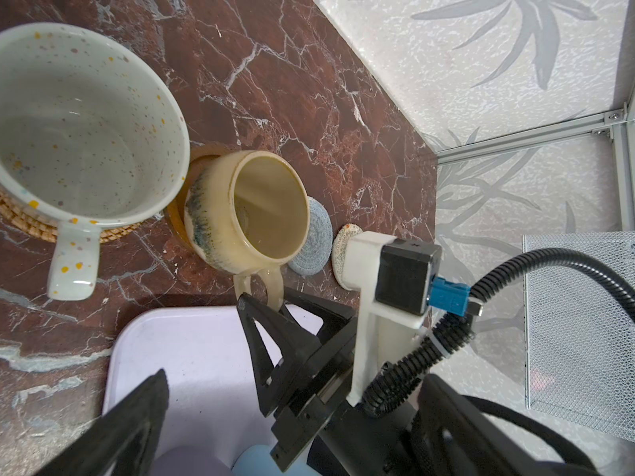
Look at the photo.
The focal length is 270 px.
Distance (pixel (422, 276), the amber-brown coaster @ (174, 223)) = 20.9 cm.
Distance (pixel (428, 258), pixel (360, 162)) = 40.2 cm.
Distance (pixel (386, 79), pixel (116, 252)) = 62.4 cm.
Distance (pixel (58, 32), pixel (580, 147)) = 96.7 cm.
